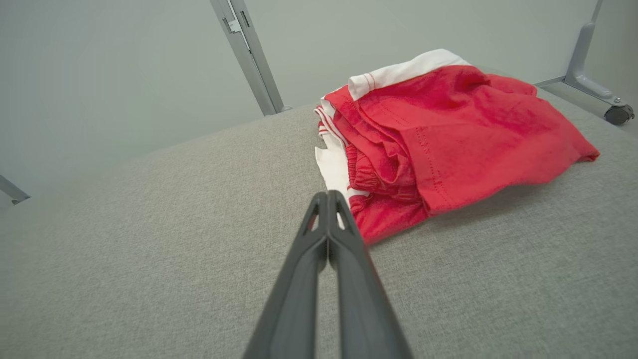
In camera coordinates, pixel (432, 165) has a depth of 6.5 inches.
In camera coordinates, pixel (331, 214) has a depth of 3.3 inches.
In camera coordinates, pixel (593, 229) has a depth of 5.8 inches.
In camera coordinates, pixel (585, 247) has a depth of 5.6 inches.
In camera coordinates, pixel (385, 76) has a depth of 8.0 inches.
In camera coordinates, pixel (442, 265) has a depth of 6.3 inches.
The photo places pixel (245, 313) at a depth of 6.8 inches.
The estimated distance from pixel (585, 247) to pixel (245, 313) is 8.8 inches.
